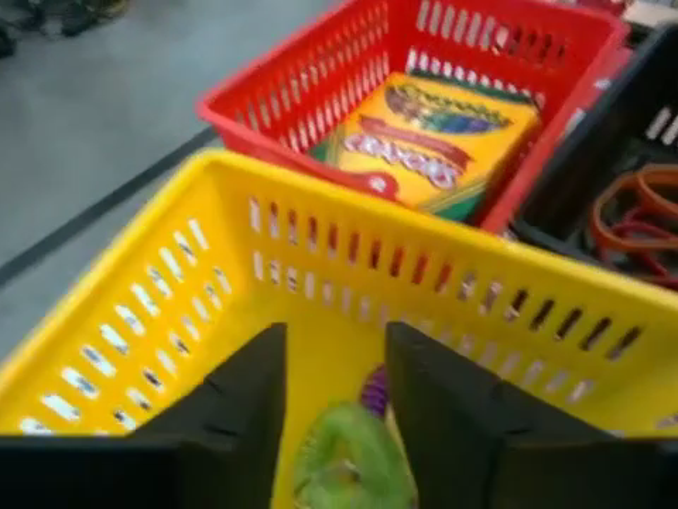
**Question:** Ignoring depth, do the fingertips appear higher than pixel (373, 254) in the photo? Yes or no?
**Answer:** No.

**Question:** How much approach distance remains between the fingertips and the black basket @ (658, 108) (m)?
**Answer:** 0.146 metres.

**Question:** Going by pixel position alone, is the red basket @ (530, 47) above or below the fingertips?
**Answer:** Above.

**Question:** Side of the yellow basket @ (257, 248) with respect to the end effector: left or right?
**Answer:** Left.

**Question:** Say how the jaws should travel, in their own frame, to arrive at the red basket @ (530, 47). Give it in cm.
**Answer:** 9.9 centimetres to the right; 7.6 centimetres up; 13.9 centimetres forward.

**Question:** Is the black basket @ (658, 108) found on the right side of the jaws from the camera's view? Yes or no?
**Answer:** Yes.

